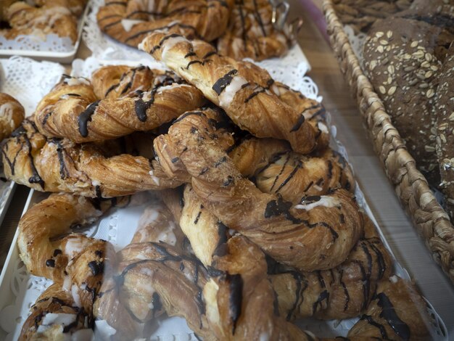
closer one (the oat-topped bread seen at x=407, y=80, the golden brown pastry seen at x=265, y=212) ... golden brown pastry
depth of the seeded bread loaf seen at x=445, y=128 (m) ... 0.45
